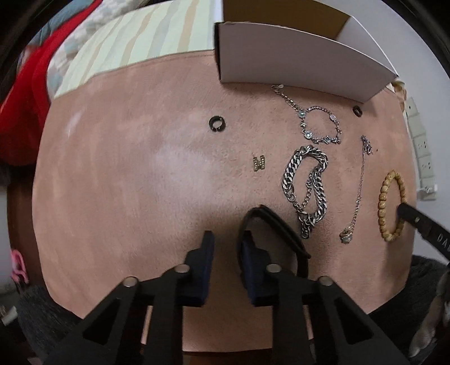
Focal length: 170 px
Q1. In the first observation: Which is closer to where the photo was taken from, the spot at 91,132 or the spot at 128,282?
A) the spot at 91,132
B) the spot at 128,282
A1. B)

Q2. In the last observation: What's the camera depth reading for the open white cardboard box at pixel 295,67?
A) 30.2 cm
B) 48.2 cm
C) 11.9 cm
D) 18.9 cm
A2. C)

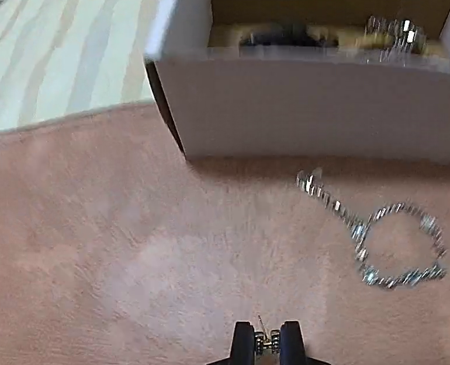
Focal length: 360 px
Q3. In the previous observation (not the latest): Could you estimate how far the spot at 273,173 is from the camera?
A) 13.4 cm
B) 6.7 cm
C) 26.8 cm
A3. A)

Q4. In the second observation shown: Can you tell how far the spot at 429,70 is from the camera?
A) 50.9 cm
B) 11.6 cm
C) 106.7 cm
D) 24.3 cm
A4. B)

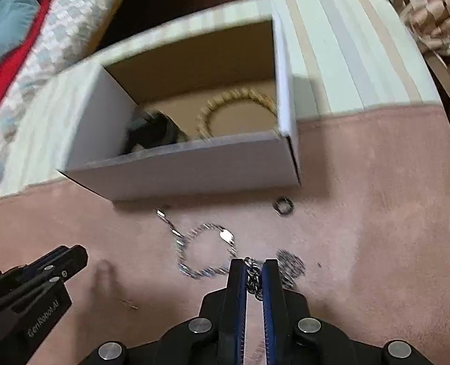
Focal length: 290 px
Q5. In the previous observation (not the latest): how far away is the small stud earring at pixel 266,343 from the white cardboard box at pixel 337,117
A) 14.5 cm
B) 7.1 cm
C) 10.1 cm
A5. C)

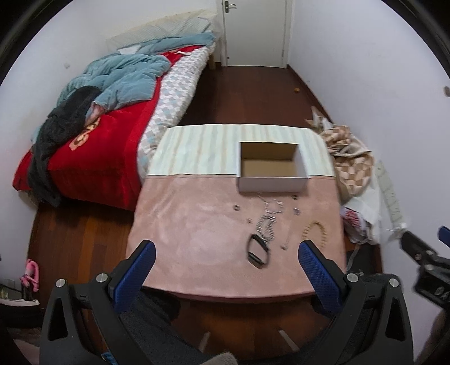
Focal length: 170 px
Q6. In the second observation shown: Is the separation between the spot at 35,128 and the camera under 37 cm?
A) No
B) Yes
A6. B)

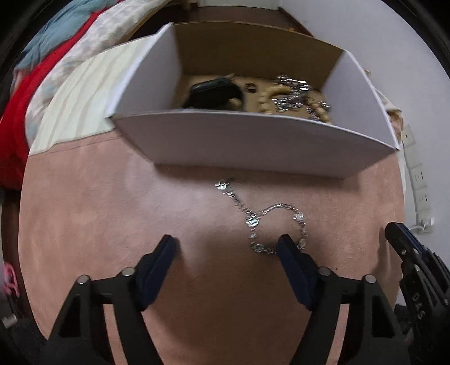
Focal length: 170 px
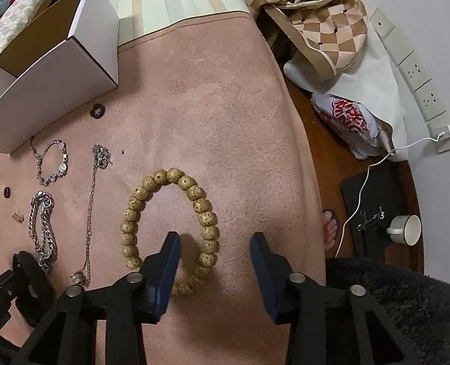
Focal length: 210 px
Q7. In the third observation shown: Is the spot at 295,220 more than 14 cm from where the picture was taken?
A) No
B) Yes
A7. B)

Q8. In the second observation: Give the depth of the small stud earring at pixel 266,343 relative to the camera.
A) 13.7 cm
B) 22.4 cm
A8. A)

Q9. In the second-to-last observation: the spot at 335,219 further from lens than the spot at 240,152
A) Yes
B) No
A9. A)

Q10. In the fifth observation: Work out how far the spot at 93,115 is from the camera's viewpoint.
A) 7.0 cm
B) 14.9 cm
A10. B)

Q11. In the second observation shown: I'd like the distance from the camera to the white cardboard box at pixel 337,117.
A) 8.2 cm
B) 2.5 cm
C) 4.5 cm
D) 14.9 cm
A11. D)

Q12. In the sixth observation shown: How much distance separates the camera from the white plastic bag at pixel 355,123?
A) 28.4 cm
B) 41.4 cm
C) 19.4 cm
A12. B)

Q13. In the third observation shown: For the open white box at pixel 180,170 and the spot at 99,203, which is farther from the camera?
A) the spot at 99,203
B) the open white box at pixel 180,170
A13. A)

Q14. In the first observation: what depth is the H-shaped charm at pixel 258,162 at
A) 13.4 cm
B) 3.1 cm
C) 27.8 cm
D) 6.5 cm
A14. A)

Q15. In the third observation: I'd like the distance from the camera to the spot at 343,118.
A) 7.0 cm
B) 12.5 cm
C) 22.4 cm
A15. C)

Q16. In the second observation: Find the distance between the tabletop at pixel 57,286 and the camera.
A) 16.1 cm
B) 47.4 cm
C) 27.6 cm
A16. A)

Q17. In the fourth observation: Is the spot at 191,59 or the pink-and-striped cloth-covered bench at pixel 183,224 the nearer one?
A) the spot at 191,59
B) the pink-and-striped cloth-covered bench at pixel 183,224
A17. B)

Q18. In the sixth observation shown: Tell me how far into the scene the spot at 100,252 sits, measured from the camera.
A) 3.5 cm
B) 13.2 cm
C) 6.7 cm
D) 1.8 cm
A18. B)

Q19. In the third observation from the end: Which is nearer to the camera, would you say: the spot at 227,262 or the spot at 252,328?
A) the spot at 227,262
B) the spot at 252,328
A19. A)

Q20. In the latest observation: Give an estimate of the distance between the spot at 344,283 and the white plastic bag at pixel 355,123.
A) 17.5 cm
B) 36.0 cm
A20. B)

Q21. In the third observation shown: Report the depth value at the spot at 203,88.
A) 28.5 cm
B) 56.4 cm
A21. A)

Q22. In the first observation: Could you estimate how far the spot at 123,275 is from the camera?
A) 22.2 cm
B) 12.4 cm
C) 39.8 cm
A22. B)

